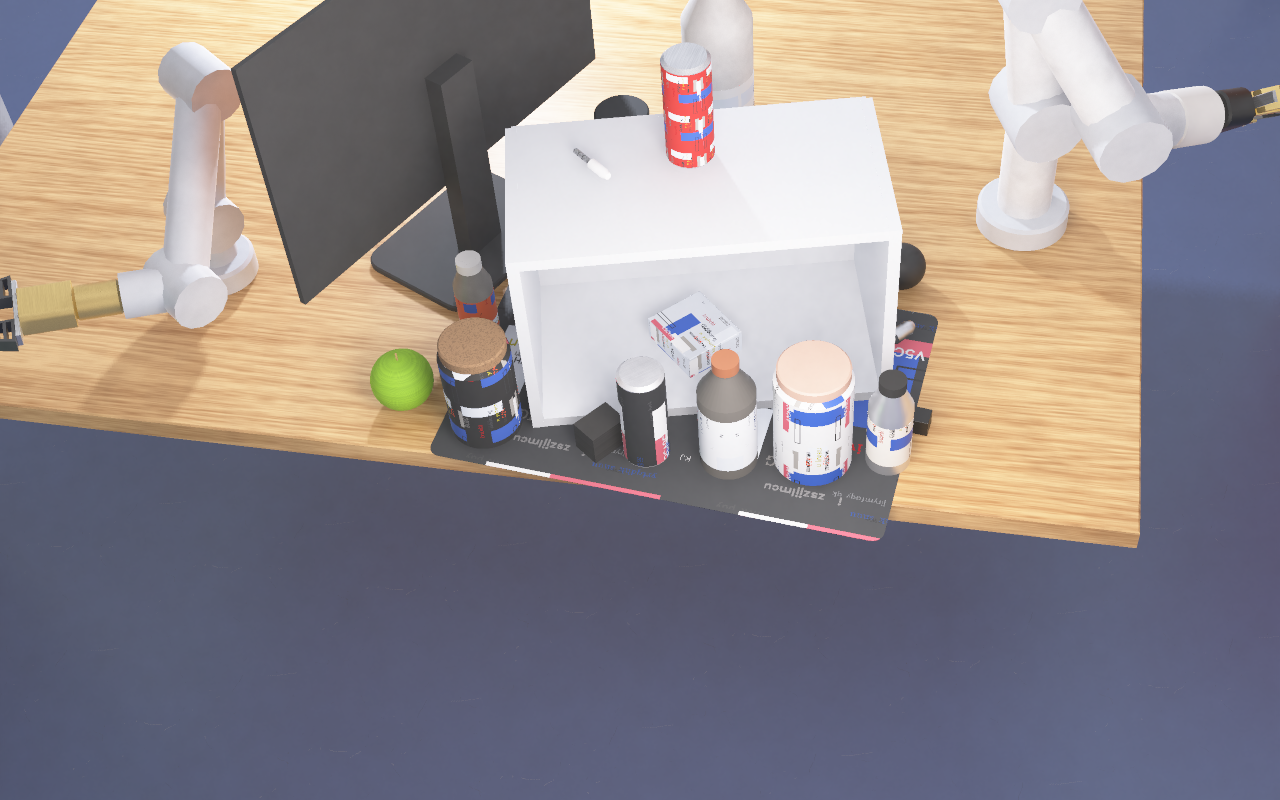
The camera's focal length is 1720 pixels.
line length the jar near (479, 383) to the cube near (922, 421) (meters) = 0.49
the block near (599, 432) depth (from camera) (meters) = 1.92
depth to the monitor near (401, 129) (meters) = 1.98
